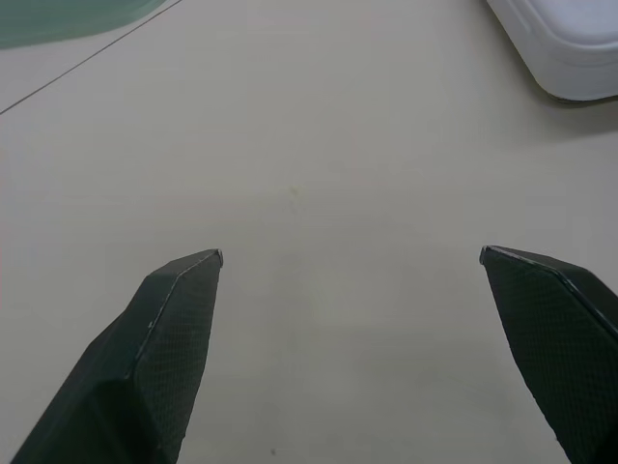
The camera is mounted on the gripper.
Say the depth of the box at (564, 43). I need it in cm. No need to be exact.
14 cm

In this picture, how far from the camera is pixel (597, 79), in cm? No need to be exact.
14 cm

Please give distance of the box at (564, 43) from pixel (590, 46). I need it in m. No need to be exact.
0.01 m

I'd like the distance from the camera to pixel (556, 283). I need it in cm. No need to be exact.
7 cm

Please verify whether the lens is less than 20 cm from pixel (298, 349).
yep

